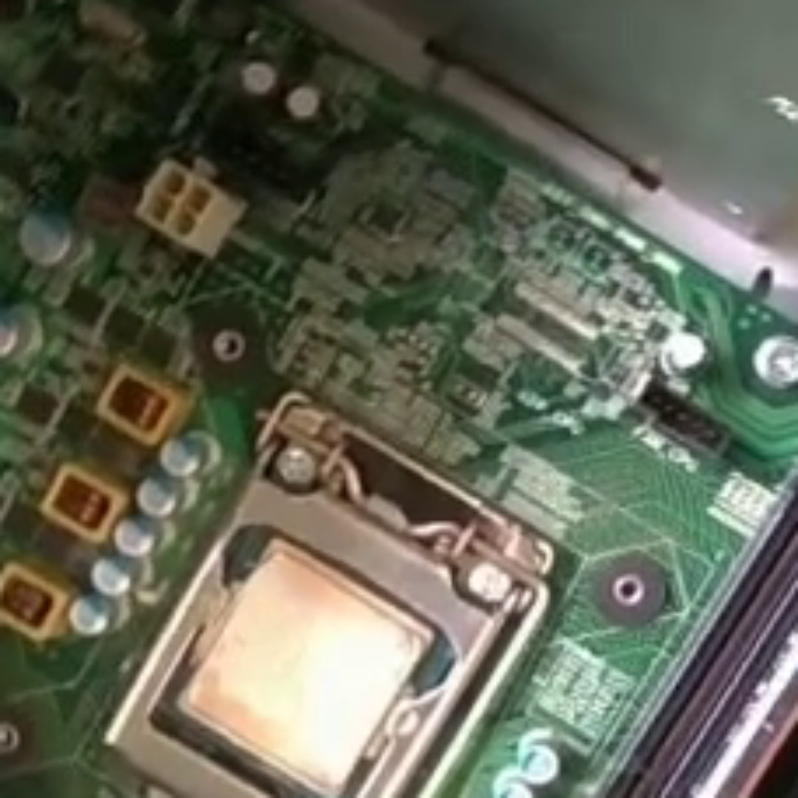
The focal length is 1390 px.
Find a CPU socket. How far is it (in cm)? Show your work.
Location: (365, 603)
Edge pixels: (191, 591), (468, 734)
Size in pixels = sqrt((468 - 191)**2 + (734 - 591)**2) = 312 px
Actual size ~ 5.0 cm
Distance = focal length * actual size / size in pixels = 1390 * 5.0 / 312 = 22.3 cm
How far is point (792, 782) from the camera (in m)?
0.207
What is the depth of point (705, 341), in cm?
21.8
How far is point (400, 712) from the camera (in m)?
0.222
